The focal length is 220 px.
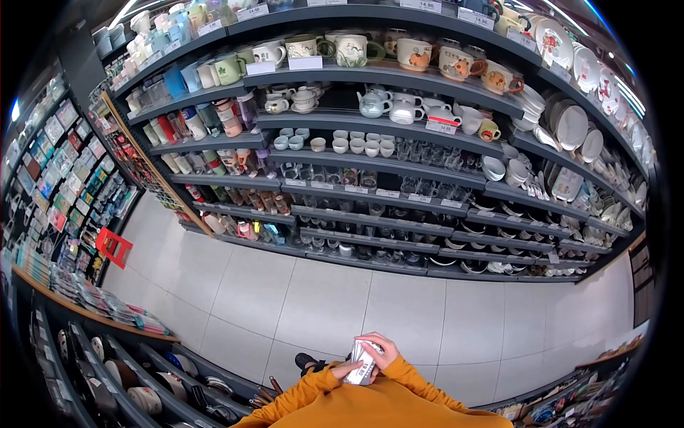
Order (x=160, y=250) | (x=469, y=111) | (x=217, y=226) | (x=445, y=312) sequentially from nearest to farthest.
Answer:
(x=469, y=111) < (x=445, y=312) < (x=217, y=226) < (x=160, y=250)

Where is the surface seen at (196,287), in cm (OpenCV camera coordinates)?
(-122.5, 62.7, 166.3)

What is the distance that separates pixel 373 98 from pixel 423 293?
1.394 meters

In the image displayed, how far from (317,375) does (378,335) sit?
168mm

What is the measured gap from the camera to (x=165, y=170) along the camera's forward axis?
1129mm

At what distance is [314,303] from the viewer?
1.512 meters

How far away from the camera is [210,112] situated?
0.832m

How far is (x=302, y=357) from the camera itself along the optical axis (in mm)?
1281

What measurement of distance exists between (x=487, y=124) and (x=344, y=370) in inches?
32.20

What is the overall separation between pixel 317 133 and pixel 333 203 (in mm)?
417

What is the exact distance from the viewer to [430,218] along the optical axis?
105.1cm

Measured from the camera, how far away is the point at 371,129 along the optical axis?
79.7 cm

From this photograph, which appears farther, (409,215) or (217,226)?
(217,226)

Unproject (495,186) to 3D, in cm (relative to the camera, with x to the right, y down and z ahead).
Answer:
(69.2, -13.3, 71.1)

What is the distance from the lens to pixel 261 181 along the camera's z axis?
1.057m

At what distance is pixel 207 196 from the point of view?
52.53 inches

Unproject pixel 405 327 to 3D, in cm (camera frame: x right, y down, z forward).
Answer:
(54.7, 78.2, 137.0)

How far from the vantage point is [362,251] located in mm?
1424

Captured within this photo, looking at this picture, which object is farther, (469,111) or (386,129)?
(386,129)

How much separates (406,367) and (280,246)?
1419mm

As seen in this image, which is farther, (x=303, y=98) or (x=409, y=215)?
(x=409, y=215)

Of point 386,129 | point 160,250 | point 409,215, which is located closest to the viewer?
point 386,129

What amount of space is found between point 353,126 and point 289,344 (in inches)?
55.55
